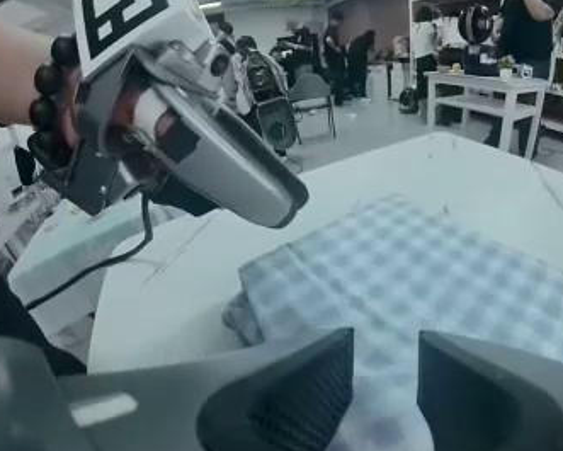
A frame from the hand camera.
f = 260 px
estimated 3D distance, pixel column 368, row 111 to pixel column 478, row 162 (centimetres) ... 405.0
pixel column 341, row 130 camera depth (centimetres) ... 323.7
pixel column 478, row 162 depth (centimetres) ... 34.8
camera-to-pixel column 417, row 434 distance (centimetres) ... 12.2
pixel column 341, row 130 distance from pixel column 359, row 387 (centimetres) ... 344.3
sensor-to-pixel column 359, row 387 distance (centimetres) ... 16.2
